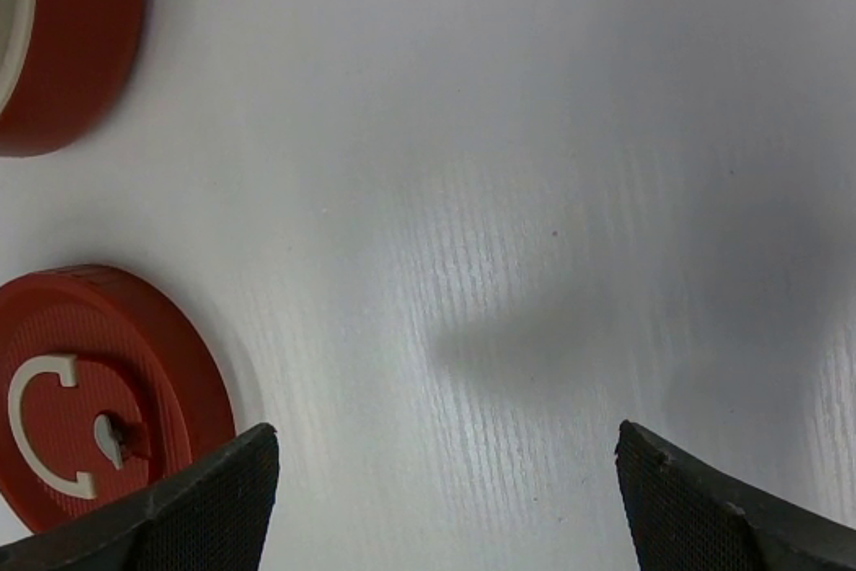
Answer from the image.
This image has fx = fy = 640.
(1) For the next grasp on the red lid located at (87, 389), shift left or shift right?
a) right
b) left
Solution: b
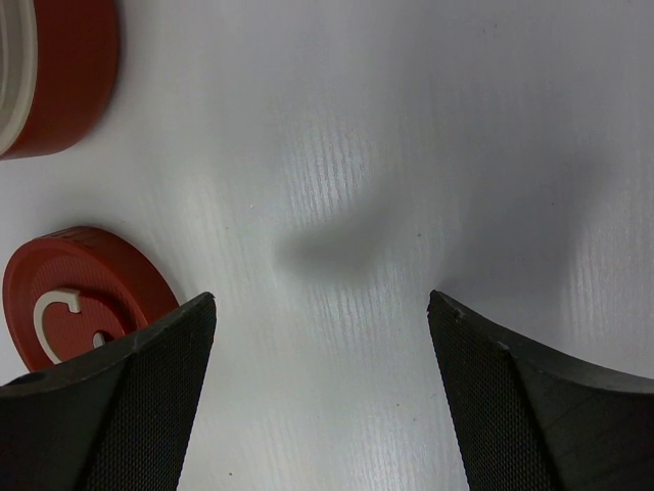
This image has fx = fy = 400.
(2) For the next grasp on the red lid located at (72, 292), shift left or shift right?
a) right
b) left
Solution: b
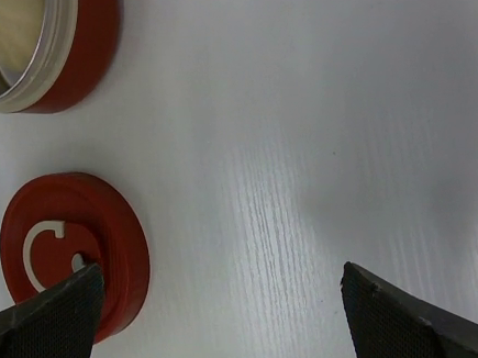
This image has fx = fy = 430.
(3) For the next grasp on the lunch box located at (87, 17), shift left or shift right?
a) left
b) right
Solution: a
